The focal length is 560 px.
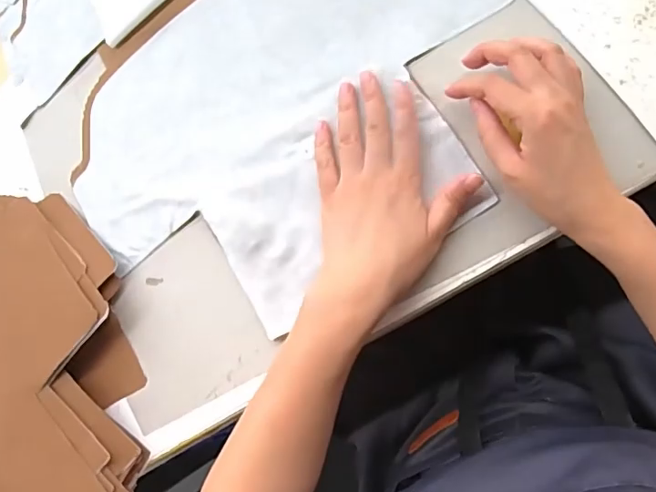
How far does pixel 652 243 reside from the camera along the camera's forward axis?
335mm

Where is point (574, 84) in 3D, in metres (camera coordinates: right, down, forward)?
(0.165, -0.117, 0.349)

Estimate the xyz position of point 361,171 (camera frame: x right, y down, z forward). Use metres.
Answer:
(0.024, -0.055, 0.412)

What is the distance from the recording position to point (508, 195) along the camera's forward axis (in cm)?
39.8

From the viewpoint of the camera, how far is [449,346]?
609 mm

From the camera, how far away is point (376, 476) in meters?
0.553

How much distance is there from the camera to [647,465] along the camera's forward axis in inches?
9.67

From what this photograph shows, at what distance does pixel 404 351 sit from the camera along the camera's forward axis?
2.086ft

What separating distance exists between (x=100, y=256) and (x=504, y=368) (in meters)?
0.385

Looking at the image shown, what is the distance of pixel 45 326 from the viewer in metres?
0.466

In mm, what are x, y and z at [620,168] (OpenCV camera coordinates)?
(214, -65, 376)

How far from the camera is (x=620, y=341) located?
1.542 ft

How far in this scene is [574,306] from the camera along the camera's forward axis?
0.509 metres
